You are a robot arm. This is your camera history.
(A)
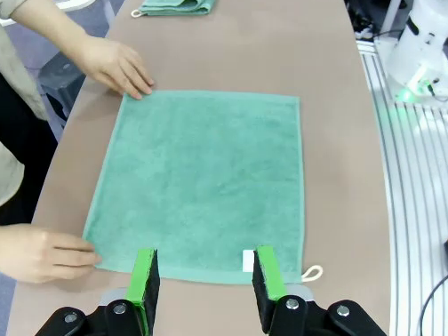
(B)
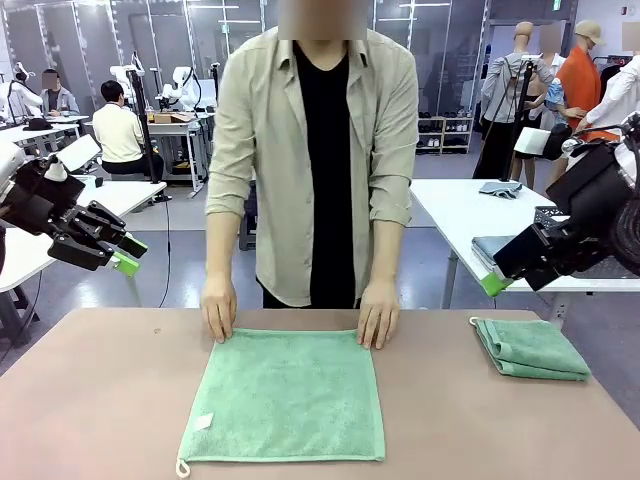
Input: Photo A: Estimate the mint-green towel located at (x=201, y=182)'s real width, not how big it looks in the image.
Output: 0.337 metres
